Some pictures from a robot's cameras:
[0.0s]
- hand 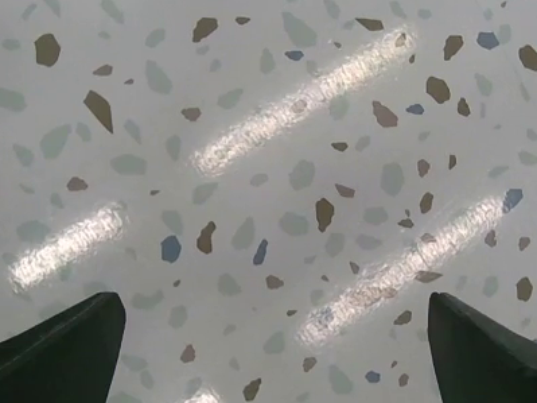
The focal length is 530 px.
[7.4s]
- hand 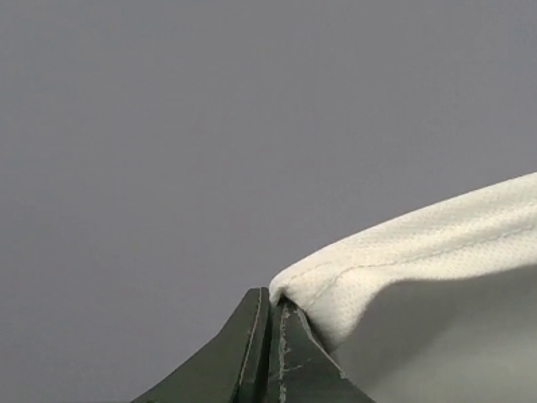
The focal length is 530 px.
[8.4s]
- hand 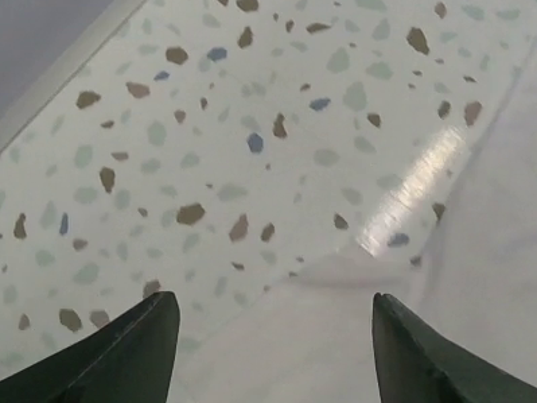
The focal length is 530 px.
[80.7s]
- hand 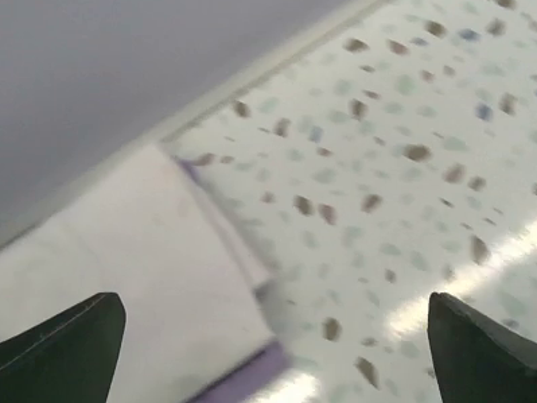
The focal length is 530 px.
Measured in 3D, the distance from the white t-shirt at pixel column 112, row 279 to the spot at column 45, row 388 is 34.5 cm.
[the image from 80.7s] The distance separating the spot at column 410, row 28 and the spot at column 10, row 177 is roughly 40.8 cm.
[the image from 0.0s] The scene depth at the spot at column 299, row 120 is 32.7 cm.
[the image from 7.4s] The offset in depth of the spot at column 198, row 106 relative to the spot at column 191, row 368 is 46.6 cm.
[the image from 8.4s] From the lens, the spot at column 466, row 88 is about 38.6 cm away.
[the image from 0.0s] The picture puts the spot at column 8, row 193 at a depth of 30.8 cm.
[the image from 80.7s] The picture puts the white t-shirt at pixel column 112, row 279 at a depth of 43.6 cm.
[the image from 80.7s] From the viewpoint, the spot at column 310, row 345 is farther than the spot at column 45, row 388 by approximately 33.3 cm.
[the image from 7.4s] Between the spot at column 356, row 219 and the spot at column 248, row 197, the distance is 14.1 cm.
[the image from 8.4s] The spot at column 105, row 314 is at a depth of 37.5 cm.
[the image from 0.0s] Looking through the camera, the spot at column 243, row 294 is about 32.0 cm away.
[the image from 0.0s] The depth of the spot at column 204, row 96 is 32.2 cm.
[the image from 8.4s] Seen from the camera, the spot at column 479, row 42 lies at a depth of 39.4 cm.
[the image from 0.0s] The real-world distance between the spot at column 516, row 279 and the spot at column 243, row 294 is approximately 18.2 cm.
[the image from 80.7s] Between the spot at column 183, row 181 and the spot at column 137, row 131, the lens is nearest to the spot at column 183, row 181.
